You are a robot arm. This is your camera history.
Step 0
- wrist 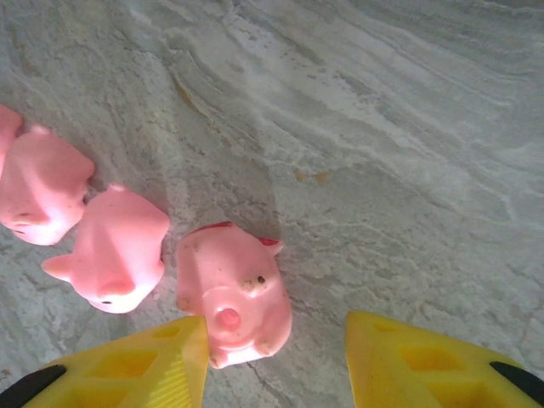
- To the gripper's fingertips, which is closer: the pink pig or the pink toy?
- The pink toy
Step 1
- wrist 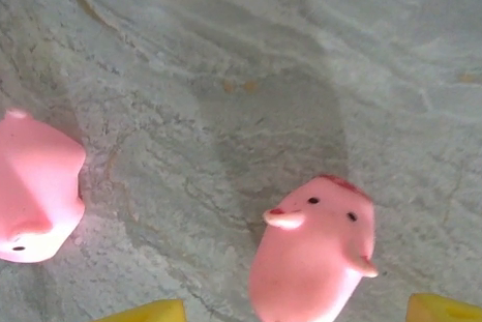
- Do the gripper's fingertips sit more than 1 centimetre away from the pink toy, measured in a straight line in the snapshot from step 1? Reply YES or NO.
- YES
